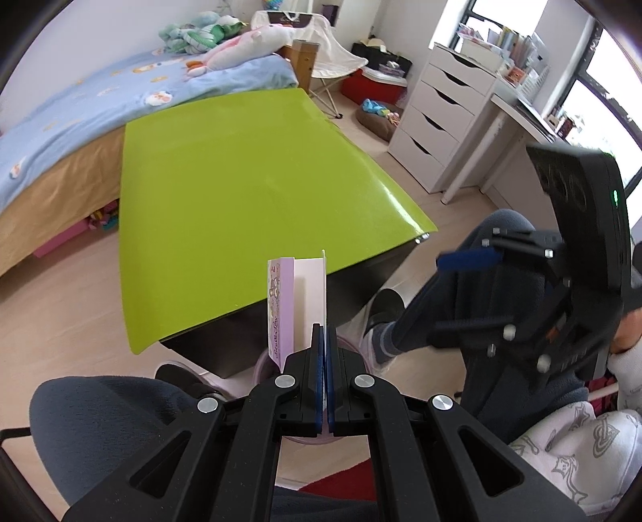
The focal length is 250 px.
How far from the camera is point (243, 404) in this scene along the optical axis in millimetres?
66

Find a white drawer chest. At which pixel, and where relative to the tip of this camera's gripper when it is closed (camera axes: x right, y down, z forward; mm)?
[441,117], offset (512, -707, 700)

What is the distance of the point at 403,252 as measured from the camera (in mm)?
384

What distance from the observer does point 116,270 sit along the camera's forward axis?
1.942 feet

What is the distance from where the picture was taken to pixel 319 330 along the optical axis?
0.12 metres

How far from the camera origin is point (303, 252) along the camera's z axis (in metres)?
0.30

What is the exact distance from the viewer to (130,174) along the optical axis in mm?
314

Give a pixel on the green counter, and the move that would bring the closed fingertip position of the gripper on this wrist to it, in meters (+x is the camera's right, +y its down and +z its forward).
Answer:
(241, 181), offset (-0.125, -0.171, 0.210)

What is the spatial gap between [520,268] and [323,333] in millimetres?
163

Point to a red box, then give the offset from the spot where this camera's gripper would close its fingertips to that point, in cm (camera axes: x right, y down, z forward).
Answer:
[373, 86], offset (33.8, -129.5, 118.5)

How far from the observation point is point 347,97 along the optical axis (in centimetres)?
153.1

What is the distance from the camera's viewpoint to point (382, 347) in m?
0.53

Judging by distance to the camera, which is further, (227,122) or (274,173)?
(227,122)

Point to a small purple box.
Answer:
(281, 305)

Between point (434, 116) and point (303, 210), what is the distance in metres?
0.95

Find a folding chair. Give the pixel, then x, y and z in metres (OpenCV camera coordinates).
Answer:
(333, 60), at (0.056, -1.253, 1.070)

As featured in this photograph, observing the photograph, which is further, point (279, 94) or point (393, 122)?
point (393, 122)

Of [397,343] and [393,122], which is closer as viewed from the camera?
[397,343]

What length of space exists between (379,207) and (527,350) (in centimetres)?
31.6

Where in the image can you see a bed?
(80, 105)

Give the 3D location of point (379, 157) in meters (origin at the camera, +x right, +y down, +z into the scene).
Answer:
(0.282, -0.586, 1.147)

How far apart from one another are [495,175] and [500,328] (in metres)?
1.52

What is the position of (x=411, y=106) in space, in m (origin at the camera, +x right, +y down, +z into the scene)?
(0.415, -0.783, 0.925)
